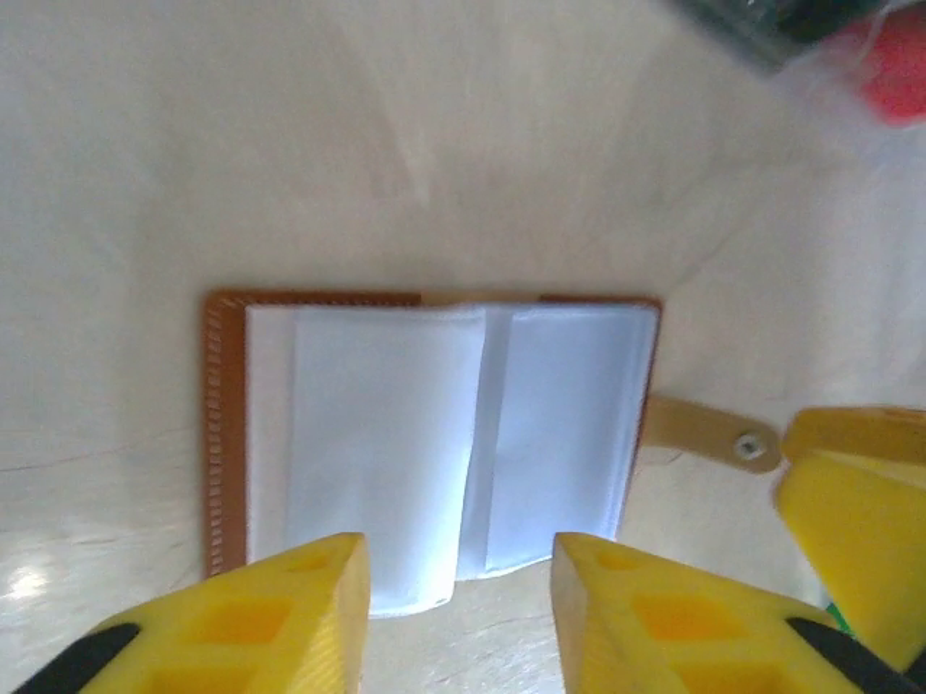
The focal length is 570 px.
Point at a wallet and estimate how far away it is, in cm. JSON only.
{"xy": [457, 427], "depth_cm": 17.4}
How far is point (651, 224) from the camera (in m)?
0.206
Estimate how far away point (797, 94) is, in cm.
22.6
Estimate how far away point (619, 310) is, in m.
0.199
